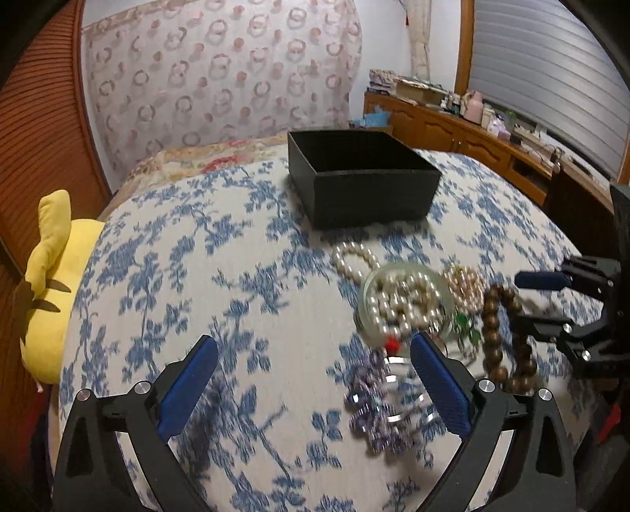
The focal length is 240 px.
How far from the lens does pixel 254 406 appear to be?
0.381 ft

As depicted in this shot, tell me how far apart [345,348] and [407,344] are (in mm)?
40

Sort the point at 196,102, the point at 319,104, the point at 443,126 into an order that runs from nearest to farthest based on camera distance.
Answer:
the point at 443,126, the point at 196,102, the point at 319,104

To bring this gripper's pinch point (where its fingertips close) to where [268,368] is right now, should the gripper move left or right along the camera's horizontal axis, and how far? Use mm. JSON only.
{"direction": "left", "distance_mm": 27}

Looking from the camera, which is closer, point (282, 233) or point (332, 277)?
point (332, 277)

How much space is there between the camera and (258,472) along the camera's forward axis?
3.53 inches

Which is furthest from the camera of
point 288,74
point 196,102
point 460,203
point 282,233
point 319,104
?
point 319,104

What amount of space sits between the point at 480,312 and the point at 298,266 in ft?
0.499

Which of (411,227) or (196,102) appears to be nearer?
(411,227)

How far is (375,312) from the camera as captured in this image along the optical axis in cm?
15.3

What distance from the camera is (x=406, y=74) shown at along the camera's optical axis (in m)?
1.610

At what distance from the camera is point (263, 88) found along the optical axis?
154.5cm

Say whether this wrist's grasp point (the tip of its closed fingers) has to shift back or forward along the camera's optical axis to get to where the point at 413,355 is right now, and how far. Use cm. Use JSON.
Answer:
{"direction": "back", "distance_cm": 2.4}

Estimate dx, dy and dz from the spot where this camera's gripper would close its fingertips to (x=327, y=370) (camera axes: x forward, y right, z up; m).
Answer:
(0.002, 0.007, -0.025)

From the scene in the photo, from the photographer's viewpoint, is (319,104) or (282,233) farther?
(319,104)

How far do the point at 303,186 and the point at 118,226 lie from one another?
9.32 inches

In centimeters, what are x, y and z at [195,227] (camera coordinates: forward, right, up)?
(22.0, -12.0, 4.1)

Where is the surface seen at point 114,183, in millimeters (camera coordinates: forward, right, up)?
(1503, -1783, 752)

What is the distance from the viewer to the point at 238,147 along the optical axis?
116.3 cm

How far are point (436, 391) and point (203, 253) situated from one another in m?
0.195

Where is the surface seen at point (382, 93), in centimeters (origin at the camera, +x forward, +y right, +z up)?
(169.4, 60.4, 155.2)

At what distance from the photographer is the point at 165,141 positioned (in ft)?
4.984

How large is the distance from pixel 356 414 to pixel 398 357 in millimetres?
46

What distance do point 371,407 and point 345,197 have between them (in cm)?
15.6

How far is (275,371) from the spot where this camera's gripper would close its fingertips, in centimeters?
3.5

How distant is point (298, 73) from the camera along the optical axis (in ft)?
5.042

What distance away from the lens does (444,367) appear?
80 mm
